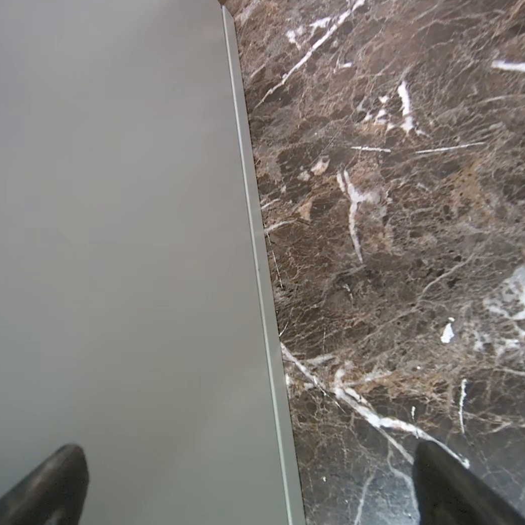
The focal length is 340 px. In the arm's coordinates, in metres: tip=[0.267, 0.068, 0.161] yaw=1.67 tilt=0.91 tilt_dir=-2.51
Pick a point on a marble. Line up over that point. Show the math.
Marble: at (488, 120)
Where the gripper would land: (374, 410)
Gap right in the picture ~ 0.089 m
Gap up in the picture ~ 0.166 m
Picture right, in the arm's axes = (cos(yaw), sin(yaw)) = (cos(1.67), sin(1.67)) = (-0.099, 0.995)
Picture up, in the arm's axes = (-sin(yaw), cos(yaw)) = (-0.995, -0.099)
Move = gap right * picture right + gap up * picture up = 0.089 * (-0.099, 0.995) + 0.166 * (-0.995, -0.099) = (-0.174, 0.072) m
Target = tip + move = (0.267, 0.068) + (-0.174, 0.072) = (0.093, 0.140) m
Length of the move = sqrt((-0.174)**2 + 0.072**2) = 0.188 m
Lined up before moving (within 0.02 m)? 0.188 >= 0.02, so no
